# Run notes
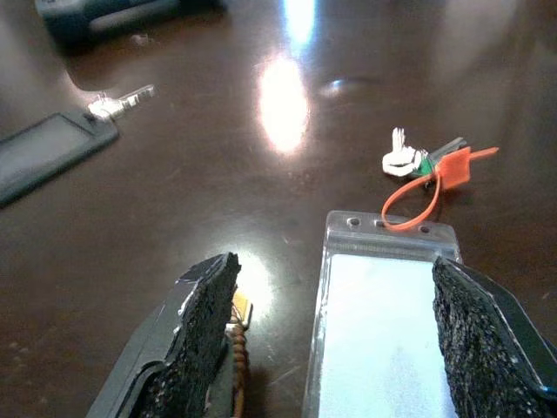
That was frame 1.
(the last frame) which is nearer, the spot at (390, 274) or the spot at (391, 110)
The spot at (390, 274) is in front.
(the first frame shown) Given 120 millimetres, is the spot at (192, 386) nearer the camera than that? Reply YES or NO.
YES
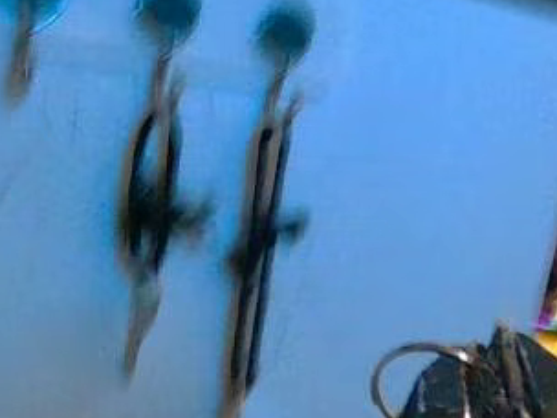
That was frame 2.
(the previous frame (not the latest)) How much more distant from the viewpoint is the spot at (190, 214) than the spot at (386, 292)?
My estimate is 32 millimetres.
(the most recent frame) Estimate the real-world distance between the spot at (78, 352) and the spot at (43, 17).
Roughly 95 millimetres in a straight line.
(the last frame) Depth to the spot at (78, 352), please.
Estimated at 228 millimetres.
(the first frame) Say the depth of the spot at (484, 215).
149 millimetres, roughly.
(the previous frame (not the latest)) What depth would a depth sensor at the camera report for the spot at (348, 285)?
137 millimetres, roughly.
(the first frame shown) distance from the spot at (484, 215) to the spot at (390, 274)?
roughly 49 millimetres
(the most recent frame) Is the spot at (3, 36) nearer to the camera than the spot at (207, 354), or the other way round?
The spot at (3, 36) is nearer.
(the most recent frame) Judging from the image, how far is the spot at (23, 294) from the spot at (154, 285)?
Looks like 38 millimetres.
